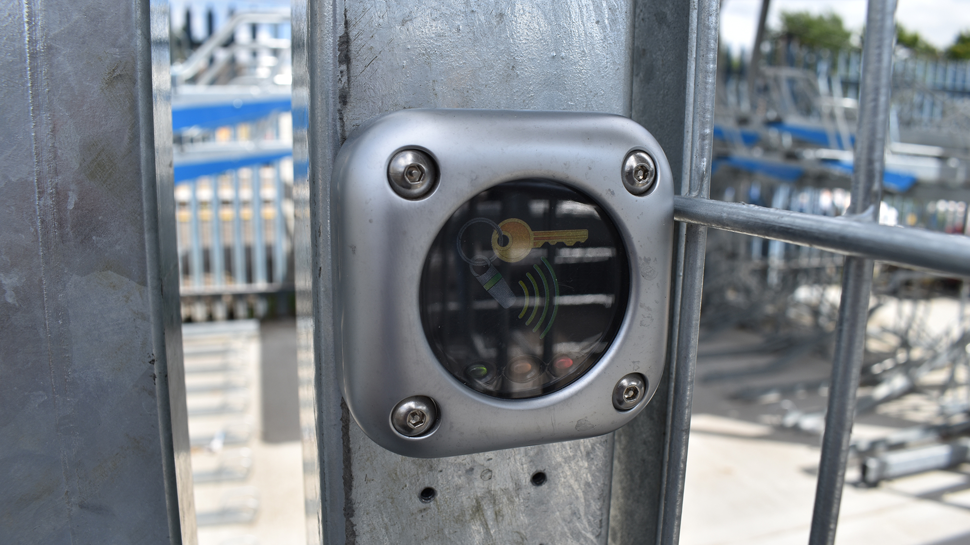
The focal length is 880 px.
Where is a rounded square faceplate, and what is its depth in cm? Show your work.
Location: (411, 232)
Endpoints: (382, 444), (580, 113)
Apparent size = √((580 - 382)² + (444 - 113)²) = 386 px
Real size ≈ 9.5 cm
Depth = focal length · real size / apparent size = 880 · 9.5 / 386 = 21.7 cm
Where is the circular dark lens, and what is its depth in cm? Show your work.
Location: (525, 288)
Endpoints: (469, 385), (581, 193)
Apparent size = √((581 - 469)² + (385 - 193)²) = 222 px
Real size ≈ 5.7 cm
Depth = focal length · real size / apparent size = 880 · 5.7 / 222 = 22.6 cm
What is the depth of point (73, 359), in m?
0.24
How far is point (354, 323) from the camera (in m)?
0.21
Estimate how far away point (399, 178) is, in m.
0.21
